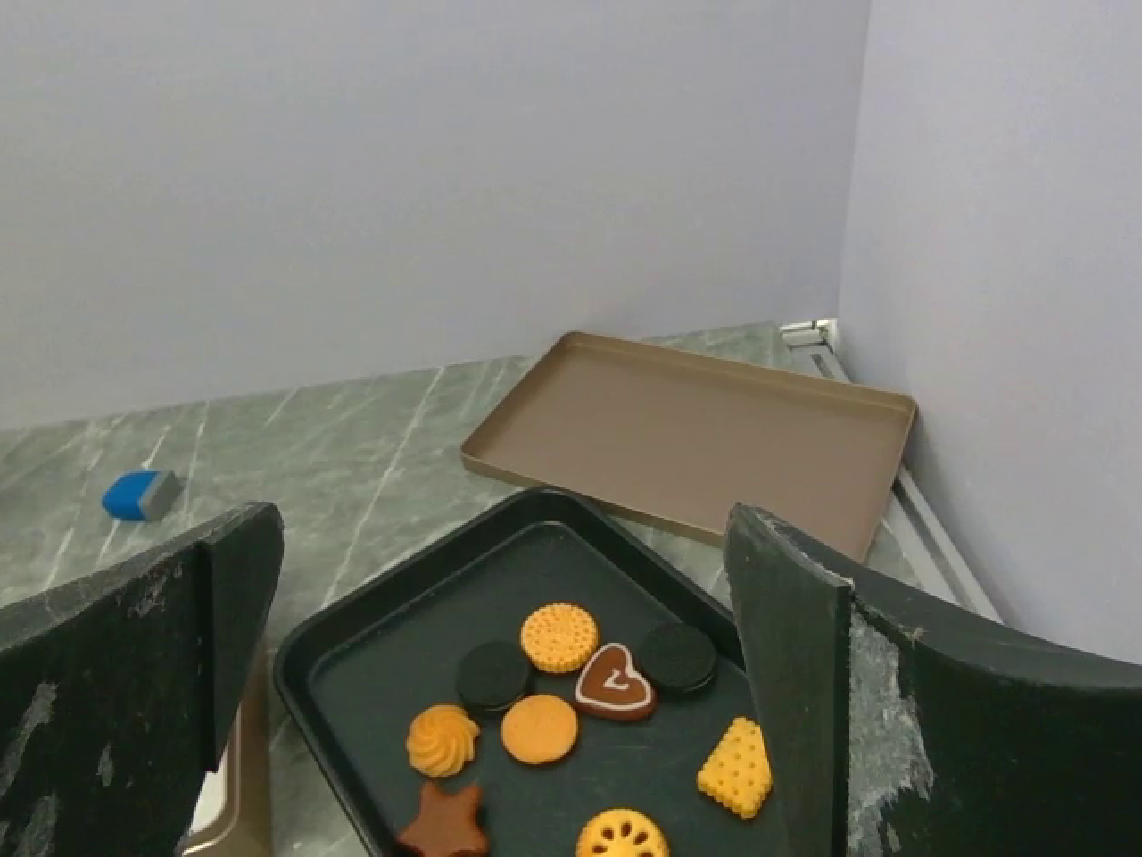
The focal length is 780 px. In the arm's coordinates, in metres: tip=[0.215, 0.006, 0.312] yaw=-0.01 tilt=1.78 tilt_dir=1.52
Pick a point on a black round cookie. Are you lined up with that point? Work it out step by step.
Black round cookie: pixel (677, 652)
Where the gripper would land if lowered vertically: below the picture
Offset right in the picture ≈ 0.050 m
Offset up in the picture ≈ 0.178 m
Picture right, in the arm's axes = (cos(yaw), sin(yaw)) = (cos(-0.01), sin(-0.01)) = (1.000, -0.010)
Picture up, in the arm's axes = (-sin(yaw), cos(yaw)) = (0.010, 1.000)
Move = offset right × picture right + offset up × picture up = 0.050 × (1.000, -0.010) + 0.178 × (0.010, 1.000) = (0.052, 0.177) m
New position = tip + move = (0.215, 0.006) + (0.052, 0.177) = (0.267, 0.183) m
Length of the move = √(0.052² + 0.177²) = 0.184 m
Lined up (within 0.02 m)? 0.184 ≥ 0.02, so no
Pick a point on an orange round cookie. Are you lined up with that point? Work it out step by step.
Orange round cookie: pixel (562, 638)
Where the gripper would land if lowered vertically: below the picture
Offset right in the picture ≈ -0.018 m
Offset up in the picture ≈ 0.196 m
Picture right, in the arm's axes = (cos(yaw), sin(yaw)) = (cos(-0.01), sin(-0.01)) = (1.000, -0.010)
Picture up, in the arm's axes = (-sin(yaw), cos(yaw)) = (0.010, 1.000)
Move = offset right × picture right + offset up × picture up = -0.018 × (1.000, -0.010) + 0.196 × (0.010, 1.000) = (-0.016, 0.196) m
New position = tip + move = (0.215, 0.006) + (-0.016, 0.196) = (0.199, 0.202) m
Length of the move = √((-0.016)² + 0.196²) = 0.197 m
Lined up (within 0.02 m)? 0.197 ≥ 0.02, so no
